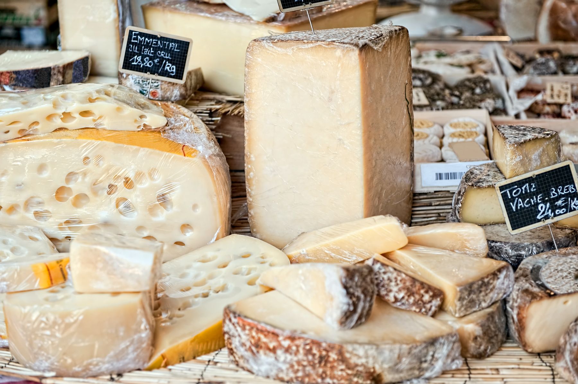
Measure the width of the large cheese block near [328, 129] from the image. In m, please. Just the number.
0.23

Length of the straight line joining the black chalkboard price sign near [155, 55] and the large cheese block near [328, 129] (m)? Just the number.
0.32

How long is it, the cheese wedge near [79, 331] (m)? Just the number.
0.16

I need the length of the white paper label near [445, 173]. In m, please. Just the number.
0.11

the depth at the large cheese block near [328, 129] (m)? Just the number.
1.15

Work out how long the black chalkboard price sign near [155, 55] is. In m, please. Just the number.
0.10

